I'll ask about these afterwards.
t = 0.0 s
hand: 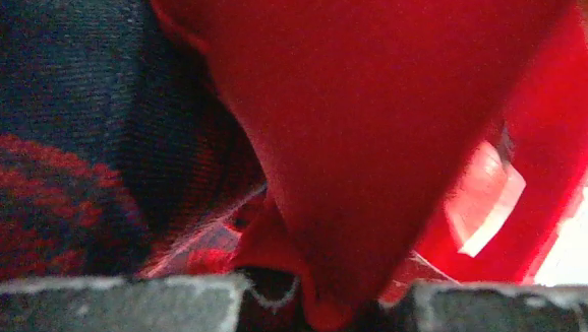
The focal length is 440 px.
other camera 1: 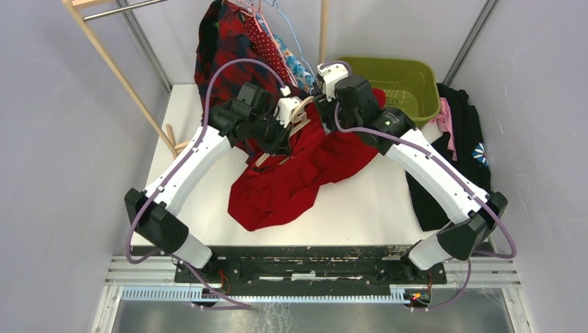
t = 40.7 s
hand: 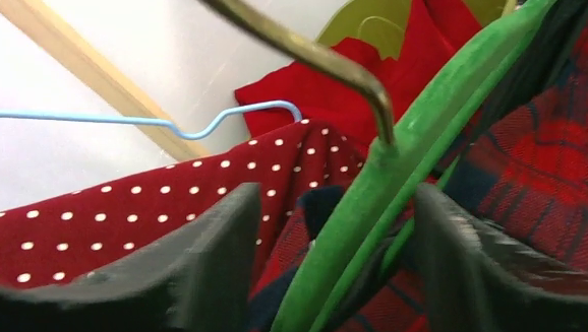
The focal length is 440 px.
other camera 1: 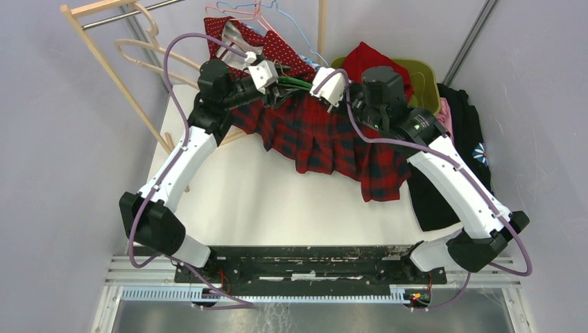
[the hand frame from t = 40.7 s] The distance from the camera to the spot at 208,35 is 58.6 cm.
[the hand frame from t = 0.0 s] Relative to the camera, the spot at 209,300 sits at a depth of 3.4 cm.
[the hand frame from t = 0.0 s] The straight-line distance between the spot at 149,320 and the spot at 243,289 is 0.7 cm.
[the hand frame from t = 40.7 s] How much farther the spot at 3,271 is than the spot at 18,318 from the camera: 12.2 cm.
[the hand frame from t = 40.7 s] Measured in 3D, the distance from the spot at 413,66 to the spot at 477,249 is 46.2 cm.
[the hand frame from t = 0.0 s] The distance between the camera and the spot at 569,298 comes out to 3.1 cm.
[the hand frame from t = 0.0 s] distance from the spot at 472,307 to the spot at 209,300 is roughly 1.9 cm
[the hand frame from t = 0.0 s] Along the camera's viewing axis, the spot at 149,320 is 3.4 cm out.
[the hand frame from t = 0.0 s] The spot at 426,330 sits 3.1 cm from the camera.
